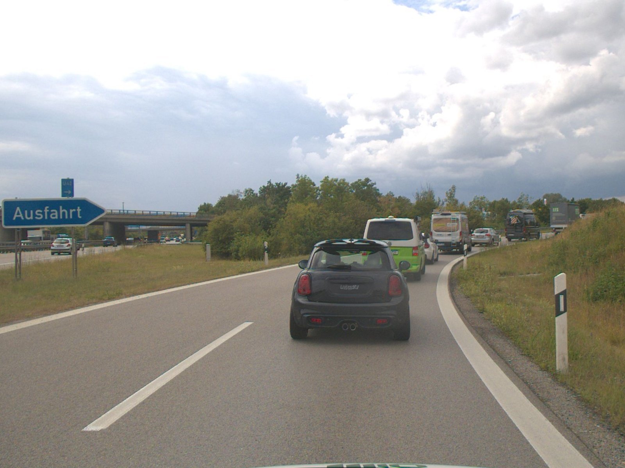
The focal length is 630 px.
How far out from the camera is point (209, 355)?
805 centimetres

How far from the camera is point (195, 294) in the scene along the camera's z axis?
15753mm

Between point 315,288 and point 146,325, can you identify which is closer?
point 315,288

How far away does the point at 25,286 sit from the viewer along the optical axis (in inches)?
713

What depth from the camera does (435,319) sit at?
11.2 m

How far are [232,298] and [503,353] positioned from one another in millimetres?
7756

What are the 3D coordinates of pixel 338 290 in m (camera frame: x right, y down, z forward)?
(0.36, 0.75, 8.69)

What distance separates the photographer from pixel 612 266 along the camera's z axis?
621 inches

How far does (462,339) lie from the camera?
30.0ft

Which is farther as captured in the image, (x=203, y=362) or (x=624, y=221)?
(x=624, y=221)

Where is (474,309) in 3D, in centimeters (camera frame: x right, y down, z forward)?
(336, 151, 1296)

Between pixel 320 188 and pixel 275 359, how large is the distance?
61071 millimetres

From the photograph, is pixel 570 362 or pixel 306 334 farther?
pixel 306 334

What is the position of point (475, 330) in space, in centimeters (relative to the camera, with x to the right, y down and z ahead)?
(262, 148, 999)

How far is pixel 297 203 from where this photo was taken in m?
67.3

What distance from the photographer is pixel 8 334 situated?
9659 mm

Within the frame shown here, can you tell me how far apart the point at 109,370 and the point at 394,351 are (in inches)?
137

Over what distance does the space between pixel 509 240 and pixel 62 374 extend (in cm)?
4530

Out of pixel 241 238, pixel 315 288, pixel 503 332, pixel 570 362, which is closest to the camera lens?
pixel 570 362

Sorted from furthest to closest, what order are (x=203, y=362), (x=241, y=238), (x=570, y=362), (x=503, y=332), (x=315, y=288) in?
1. (x=241, y=238)
2. (x=503, y=332)
3. (x=315, y=288)
4. (x=203, y=362)
5. (x=570, y=362)

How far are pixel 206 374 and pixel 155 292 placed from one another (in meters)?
9.39

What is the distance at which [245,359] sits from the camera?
772cm

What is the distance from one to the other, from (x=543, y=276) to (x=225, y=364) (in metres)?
15.1
